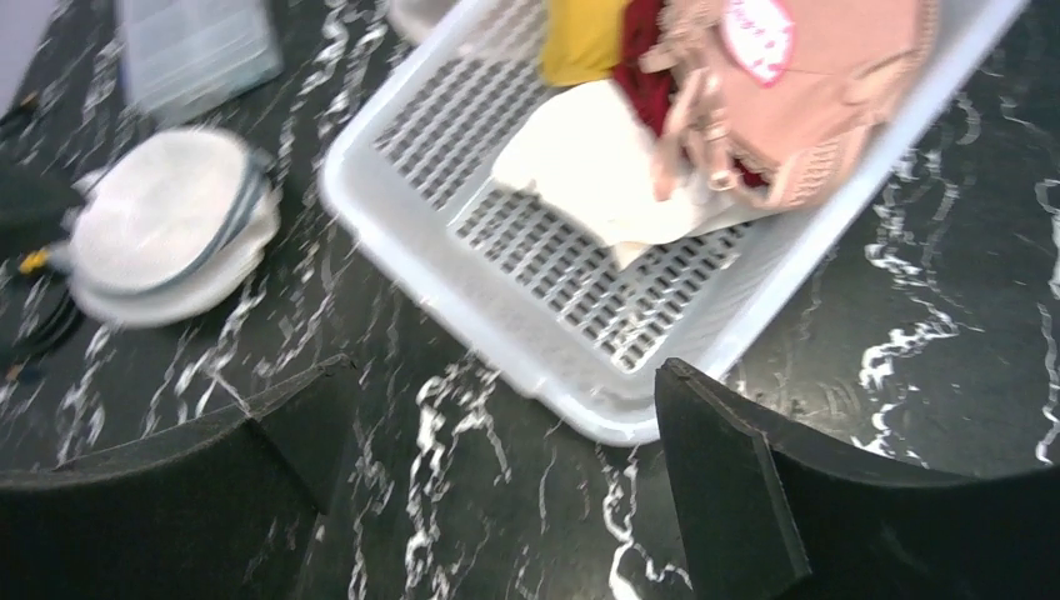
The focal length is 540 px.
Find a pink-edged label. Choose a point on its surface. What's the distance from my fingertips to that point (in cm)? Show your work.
Where the fingertips would meet: at (502, 369), depth ≈ 14.9 cm
Pink-edged label: at (766, 36), depth ≈ 31.3 cm
Ahead = object depth - fingertip depth = 31.3 - 14.9 = 16.4 cm
Right of the fingertips ≈ 14.5 cm
Down from the fingertips ≈ -17.4 cm
Distance = sqrt(ahead^2 + right^2 + down^2) = sqrt(16.4^2 + 14.5^2 + (-17.4)^2) = 28.0 cm
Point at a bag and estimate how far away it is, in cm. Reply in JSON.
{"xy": [796, 69], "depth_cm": 31.2}
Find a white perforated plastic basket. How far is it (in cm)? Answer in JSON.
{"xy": [575, 325], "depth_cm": 37.4}
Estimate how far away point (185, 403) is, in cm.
43.2
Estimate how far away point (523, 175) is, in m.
0.363
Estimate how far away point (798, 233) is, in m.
0.264
